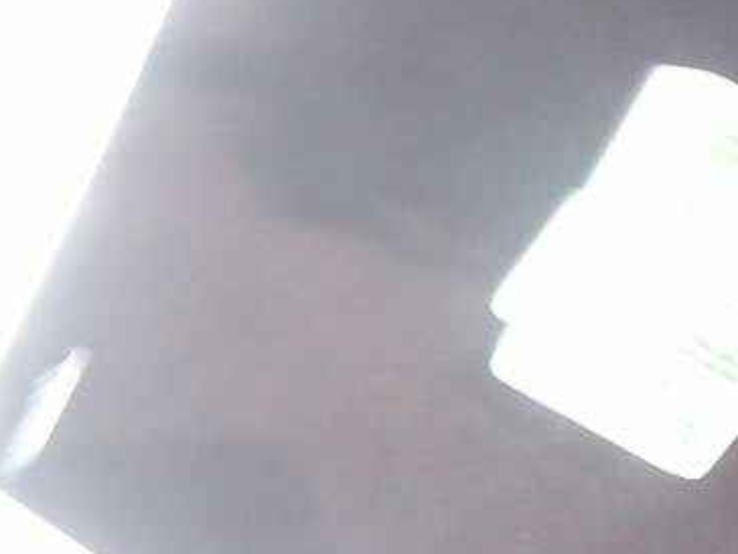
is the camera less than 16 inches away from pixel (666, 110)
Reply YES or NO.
YES
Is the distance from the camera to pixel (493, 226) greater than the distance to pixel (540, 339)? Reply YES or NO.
YES
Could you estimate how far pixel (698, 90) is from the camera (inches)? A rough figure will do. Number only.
7
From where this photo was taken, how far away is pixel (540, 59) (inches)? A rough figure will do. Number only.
9
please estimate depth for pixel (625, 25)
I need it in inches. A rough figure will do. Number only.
8
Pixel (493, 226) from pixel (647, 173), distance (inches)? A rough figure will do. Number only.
2
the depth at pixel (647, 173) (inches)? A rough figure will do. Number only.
7
